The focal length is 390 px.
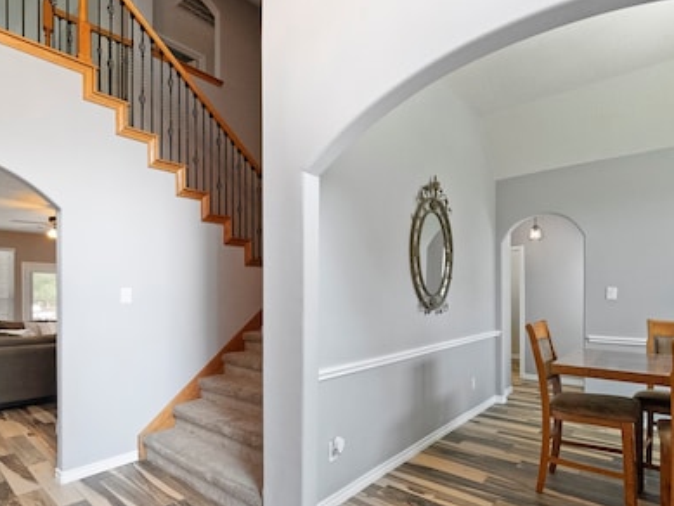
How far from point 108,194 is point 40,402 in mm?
3022

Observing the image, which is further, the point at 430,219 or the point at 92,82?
the point at 430,219

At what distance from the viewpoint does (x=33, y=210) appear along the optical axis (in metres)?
5.34

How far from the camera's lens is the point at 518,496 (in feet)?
7.68

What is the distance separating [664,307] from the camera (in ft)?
12.4

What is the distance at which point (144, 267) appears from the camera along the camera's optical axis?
289cm

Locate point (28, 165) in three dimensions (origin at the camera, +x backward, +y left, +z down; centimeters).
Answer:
(-240, 192, -53)

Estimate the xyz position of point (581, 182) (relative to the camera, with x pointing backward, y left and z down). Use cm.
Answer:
(-426, -244, -67)

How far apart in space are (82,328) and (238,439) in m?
1.29

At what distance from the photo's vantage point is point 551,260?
233 inches

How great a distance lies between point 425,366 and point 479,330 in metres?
1.30

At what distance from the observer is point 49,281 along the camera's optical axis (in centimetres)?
780

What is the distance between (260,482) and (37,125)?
259 cm

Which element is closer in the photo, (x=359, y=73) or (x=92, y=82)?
(x=359, y=73)

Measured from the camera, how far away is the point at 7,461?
258cm

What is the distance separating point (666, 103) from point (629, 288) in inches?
64.0

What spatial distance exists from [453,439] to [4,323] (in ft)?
23.5

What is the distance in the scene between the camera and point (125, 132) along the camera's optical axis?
9.50ft

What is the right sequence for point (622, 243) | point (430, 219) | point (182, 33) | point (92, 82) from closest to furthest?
point (92, 82)
point (430, 219)
point (622, 243)
point (182, 33)

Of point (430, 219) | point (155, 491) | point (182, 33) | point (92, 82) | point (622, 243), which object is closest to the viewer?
point (155, 491)

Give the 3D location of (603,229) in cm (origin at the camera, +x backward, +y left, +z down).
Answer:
(-412, -261, -19)

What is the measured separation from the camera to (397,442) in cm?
274

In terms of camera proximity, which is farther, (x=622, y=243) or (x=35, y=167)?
(x=622, y=243)
